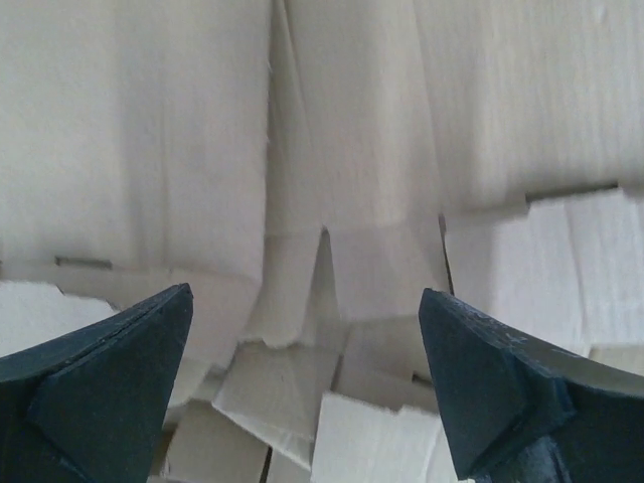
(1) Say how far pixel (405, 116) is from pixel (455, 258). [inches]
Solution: 2.3 inches.
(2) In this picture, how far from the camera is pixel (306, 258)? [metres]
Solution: 0.182 metres.
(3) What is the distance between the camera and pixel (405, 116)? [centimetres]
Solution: 16.9 centimetres.
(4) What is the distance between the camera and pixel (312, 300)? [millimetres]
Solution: 186 millimetres.
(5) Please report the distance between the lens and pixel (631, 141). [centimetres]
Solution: 14.5 centimetres.
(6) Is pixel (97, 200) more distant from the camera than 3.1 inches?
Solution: Yes.
